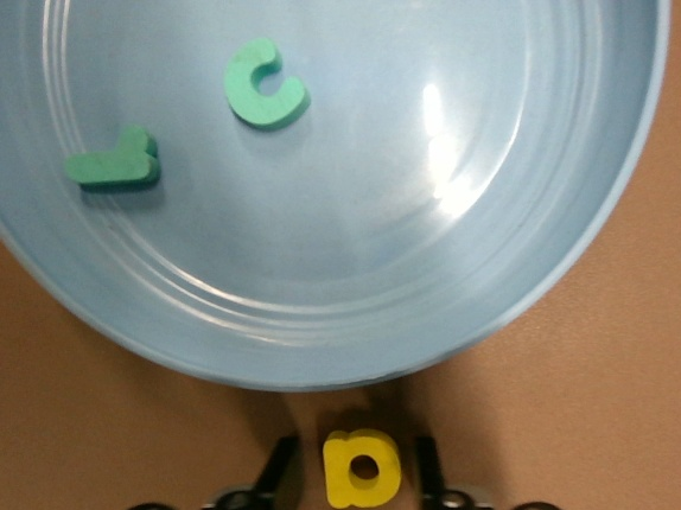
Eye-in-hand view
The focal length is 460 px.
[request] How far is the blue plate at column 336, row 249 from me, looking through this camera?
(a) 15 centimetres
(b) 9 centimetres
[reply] a
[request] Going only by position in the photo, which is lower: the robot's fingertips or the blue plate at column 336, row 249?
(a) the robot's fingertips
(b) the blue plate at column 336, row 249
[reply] a
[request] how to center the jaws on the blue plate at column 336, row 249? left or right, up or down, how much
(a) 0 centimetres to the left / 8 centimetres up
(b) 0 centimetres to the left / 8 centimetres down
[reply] a
